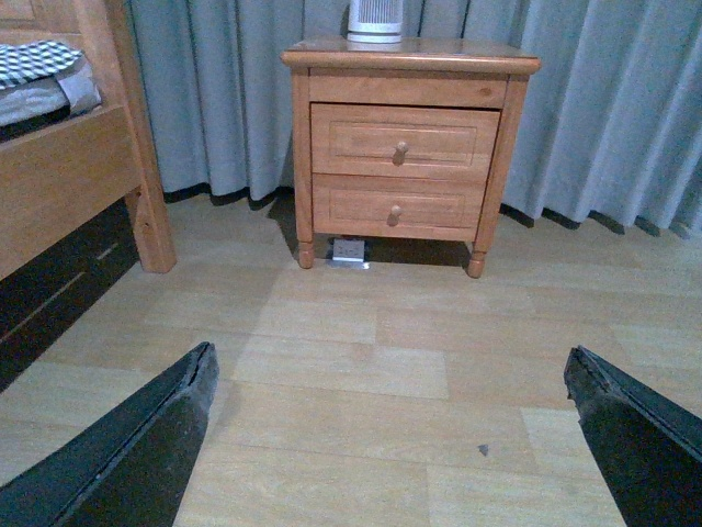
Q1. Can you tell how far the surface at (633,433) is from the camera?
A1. Approximately 80 millimeters.

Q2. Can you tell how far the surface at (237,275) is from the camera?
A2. Approximately 1062 millimeters.

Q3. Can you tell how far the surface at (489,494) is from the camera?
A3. Approximately 605 millimeters.

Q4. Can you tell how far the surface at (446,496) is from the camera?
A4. Approximately 601 millimeters.

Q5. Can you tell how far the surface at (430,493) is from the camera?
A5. Approximately 606 millimeters.

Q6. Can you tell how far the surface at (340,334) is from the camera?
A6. Approximately 887 millimeters.

